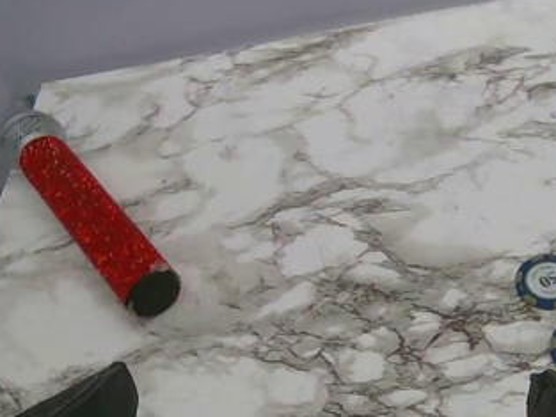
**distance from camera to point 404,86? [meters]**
I'd say 0.563 meters.

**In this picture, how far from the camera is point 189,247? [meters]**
Looks like 0.504 meters.

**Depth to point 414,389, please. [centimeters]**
It's 38.0 centimeters away.

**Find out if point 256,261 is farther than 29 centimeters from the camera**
yes

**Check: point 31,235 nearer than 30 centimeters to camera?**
no

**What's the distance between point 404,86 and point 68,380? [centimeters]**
About 33.3 centimeters, straight-line.

